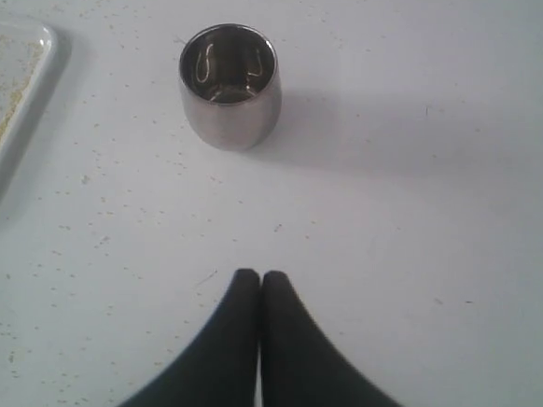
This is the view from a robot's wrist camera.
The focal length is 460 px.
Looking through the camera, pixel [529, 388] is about 30.2cm away.
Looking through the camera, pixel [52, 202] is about 35.7cm away.
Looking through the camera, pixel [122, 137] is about 37.8cm away.
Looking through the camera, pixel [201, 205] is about 35.4cm away.
